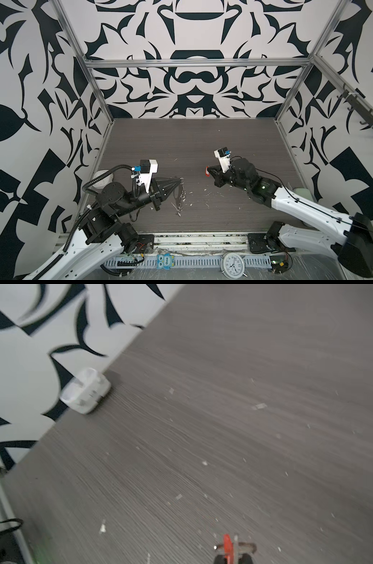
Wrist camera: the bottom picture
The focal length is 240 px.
(1) Between pixel (x=84, y=543) and pixel (x=43, y=473), which is nearer the lens?
Solution: Pixel (x=84, y=543).
(2) Does the camera see pixel (x=310, y=295) at a greater distance than pixel (x=175, y=314)? Yes or no?
Solution: No.
(3) Now determine: pixel (x=161, y=396) or pixel (x=63, y=548), which is farther from the camera?
Solution: Pixel (x=161, y=396).
(4) Pixel (x=150, y=436) is how far from the camera (centimeters)?
Solution: 44.5 cm.
(5) Measure pixel (x=43, y=473) to pixel (x=150, y=436), straight line. Report lengths in centimeters.
Solution: 24.1 cm.
(6) Find the distance between pixel (x=161, y=396) and pixel (x=310, y=295). Report lengths in centimeters.
Solution: 34.8 cm.
